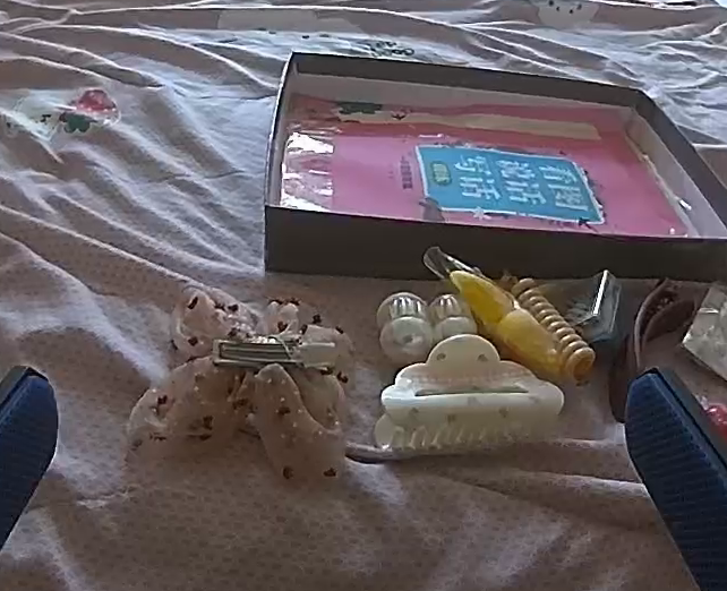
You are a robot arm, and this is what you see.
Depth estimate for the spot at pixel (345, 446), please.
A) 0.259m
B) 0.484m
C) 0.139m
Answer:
A
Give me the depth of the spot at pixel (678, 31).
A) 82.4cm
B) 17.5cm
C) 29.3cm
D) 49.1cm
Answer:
A
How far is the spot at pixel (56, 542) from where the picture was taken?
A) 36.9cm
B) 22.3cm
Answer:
B
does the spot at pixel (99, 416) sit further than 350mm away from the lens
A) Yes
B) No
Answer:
B
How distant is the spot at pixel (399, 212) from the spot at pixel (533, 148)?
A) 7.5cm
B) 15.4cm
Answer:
B
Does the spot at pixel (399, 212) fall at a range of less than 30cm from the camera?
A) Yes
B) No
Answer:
B
